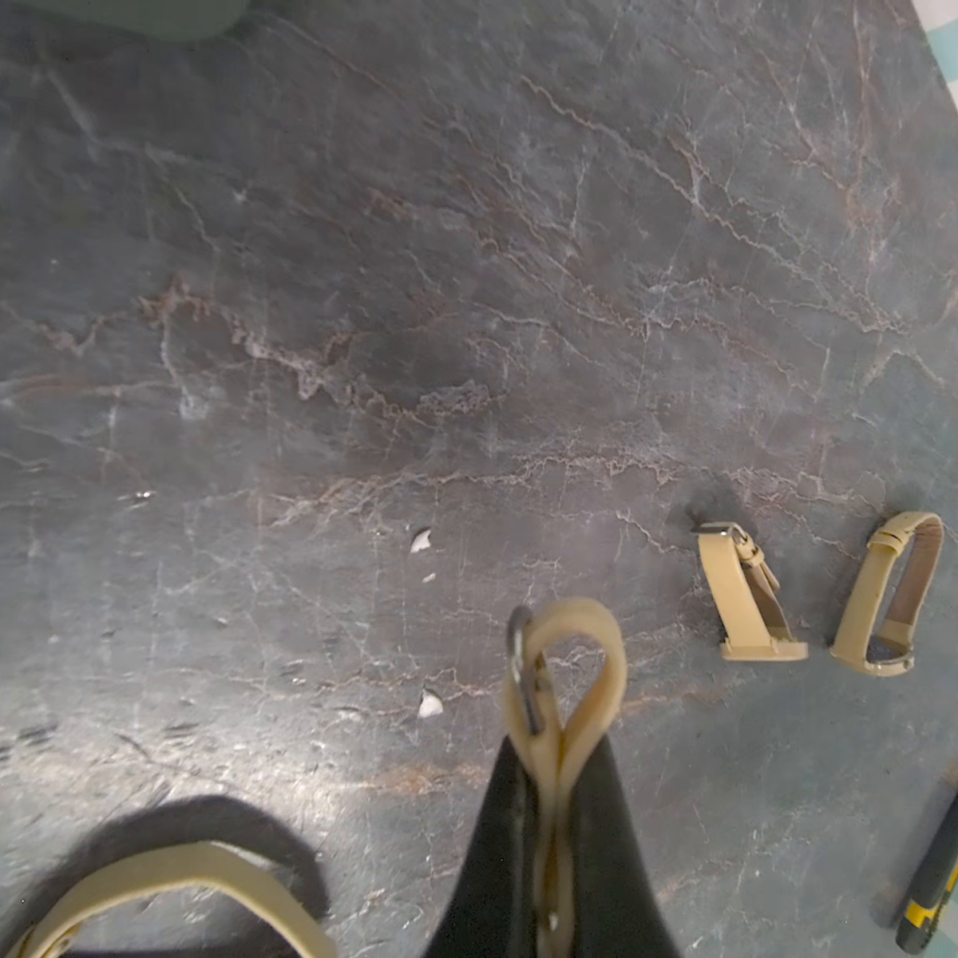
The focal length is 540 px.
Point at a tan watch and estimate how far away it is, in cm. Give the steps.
Pixel: (741, 580)
Edges: (736, 524), (767, 661)
Size in pixels = √((767 - 736)² + (661 - 524)²) = 140 px
Physical size ≈ 6.5 cm
Distance = focal length × physical size / size in pixels = 540 × 6.5 / 140 = 25.1 cm
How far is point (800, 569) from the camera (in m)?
0.30
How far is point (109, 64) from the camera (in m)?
0.13
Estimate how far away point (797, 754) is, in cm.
33.9
